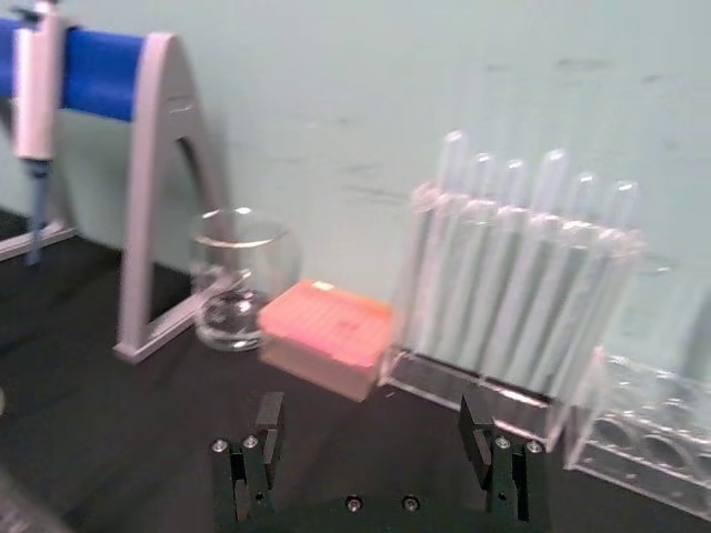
Point 301,199 lies at roughly 17.6 inches from the camera.
From point 178,311 to point 153,395 it is 4.3 inches.
The z-distance from the camera to point 178,311 is 17.7 inches.
Point 596,404 lies at roughly 12.7 inches from the camera.
